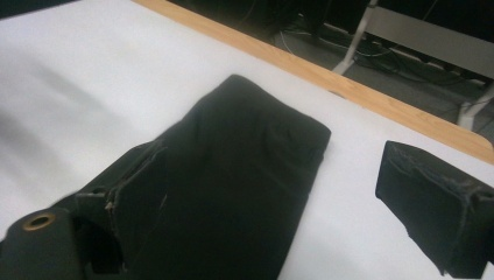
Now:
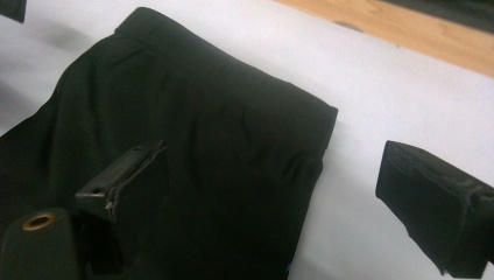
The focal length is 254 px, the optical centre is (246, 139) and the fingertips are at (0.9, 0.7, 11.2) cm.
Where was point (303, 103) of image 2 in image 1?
[316, 125]
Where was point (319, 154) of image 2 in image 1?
[323, 150]
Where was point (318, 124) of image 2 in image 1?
[321, 134]
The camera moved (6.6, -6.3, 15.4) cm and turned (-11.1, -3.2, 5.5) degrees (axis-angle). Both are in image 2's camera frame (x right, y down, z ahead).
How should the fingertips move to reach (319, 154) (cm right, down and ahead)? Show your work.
In image 1: (323, 150)
Lens distortion: small
Without the rotation = (323, 150) rotated by (11.1, 3.2, -5.5) degrees = (338, 92)
Shift in y = 92 - 154 = -62 px
Pixels from centre = 92 - 139 = -47 px
Depth = (focal length * move down - pixels from centre * move ahead) / shift = (254 * (-6.3) - (-47) * 15.4) / (-62) = (-1600.2 - (-723.8)) / (-62) = -876.4 / (-62) = 14.1 cm
Right of the camera = (x - centre x) * depth / focal length = (319 - 246) * 14.1 / 254 = 4.1 cm
Down from the camera = (y - centre y) * depth / focal length = (154 - 139) * 14.1 / 254 = 0.8 cm
Offset = (right, down, depth) - fingertips = (4.1, 0.8, 14.1) - (0.9, 0.7, 11.2) = (3.2, 0.1, 2.9) cm
If I closed now, would that point be between the fingertips? no
